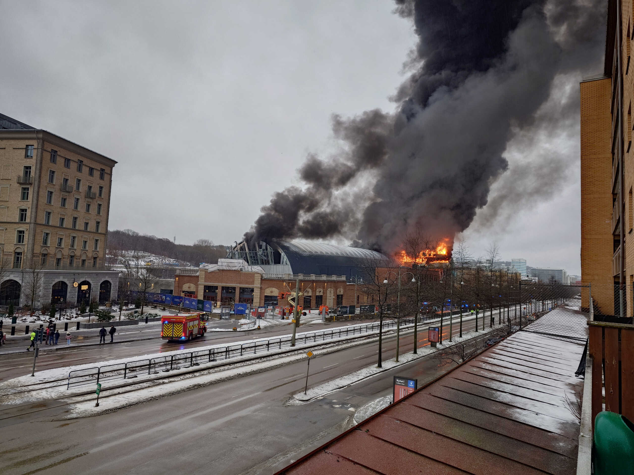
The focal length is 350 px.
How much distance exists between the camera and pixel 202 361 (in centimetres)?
2219

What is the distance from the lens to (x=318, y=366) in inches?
880

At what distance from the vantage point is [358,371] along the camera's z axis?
21312 mm

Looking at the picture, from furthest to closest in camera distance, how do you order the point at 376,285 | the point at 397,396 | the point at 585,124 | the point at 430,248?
the point at 430,248, the point at 376,285, the point at 585,124, the point at 397,396

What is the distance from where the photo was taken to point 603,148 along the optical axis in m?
18.7

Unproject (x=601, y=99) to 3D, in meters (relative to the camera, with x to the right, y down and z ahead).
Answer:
(15.59, -7.54, 18.98)

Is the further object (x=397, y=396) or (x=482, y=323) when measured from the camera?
(x=482, y=323)

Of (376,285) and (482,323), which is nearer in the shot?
(376,285)

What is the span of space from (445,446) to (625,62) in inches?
453

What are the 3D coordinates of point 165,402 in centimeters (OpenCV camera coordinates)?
(-658, 720, 1510)

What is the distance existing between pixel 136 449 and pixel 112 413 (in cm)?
385

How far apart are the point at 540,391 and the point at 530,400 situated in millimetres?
909

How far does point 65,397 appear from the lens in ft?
49.9

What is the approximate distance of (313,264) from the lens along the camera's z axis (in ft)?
216

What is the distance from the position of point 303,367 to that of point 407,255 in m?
34.9

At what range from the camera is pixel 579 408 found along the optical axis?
25.8ft

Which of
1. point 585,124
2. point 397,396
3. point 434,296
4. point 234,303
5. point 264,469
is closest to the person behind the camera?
point 264,469

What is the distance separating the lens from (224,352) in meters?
23.8

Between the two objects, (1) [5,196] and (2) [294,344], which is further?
(1) [5,196]

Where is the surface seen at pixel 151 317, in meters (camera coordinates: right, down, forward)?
(-20.16, 9.72, 42.25)

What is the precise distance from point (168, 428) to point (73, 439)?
2.84 meters

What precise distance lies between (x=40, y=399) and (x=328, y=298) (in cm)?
4596

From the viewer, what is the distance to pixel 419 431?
613 centimetres
